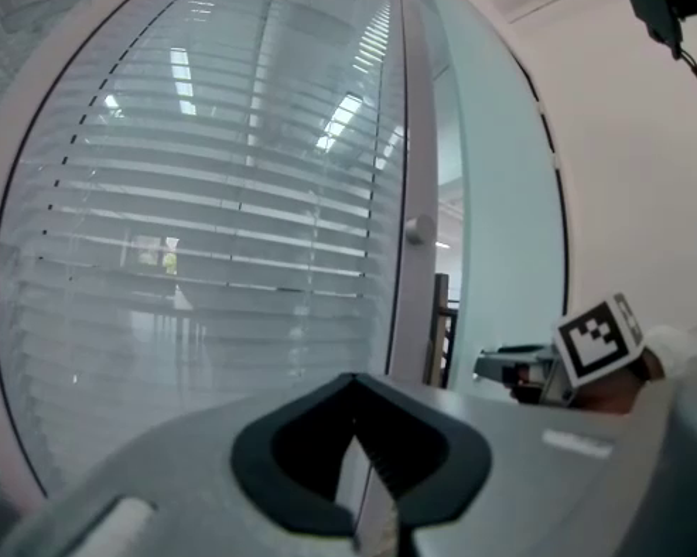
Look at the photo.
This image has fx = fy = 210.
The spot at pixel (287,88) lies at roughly 15.6cm from the camera.
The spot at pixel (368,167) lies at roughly 19.7cm from the camera.
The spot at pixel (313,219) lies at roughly 17.6cm from the camera.
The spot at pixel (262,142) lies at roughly 15.2cm from the camera.
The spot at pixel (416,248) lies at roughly 21.1cm from the camera.
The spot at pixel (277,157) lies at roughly 15.9cm from the camera.
